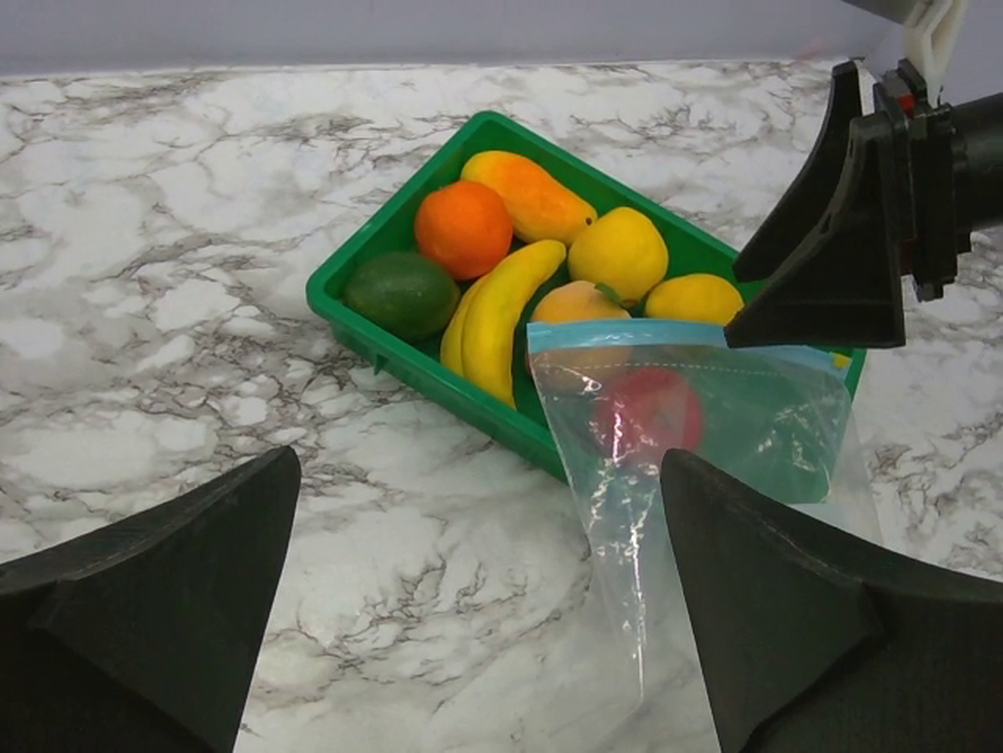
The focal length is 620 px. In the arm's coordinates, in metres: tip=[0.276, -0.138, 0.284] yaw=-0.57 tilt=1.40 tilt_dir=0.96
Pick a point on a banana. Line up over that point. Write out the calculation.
Banana: pixel (527, 267)
Going straight down, the gripper lands at: (401, 628)
Gap right in the picture ~ 0.067 m
Gap up in the picture ~ 0.235 m
Picture right, in the arm's axes = (cos(yaw), sin(yaw)) = (cos(-0.57), sin(-0.57)) = (0.842, -0.540)
Picture up, in the arm's axes = (-sin(yaw), cos(yaw)) = (0.540, 0.842)
Move = gap right * picture right + gap up * picture up = 0.067 * (0.842, -0.540) + 0.235 * (0.540, 0.842) = (0.183, 0.162) m
Target = tip + move = (0.276, -0.138) + (0.183, 0.162) = (0.459, 0.024) m
Distance to move = sqrt(0.183**2 + 0.162**2) = 0.244 m
Already lined up (within 0.02 m)? 0.244 >= 0.02, so no
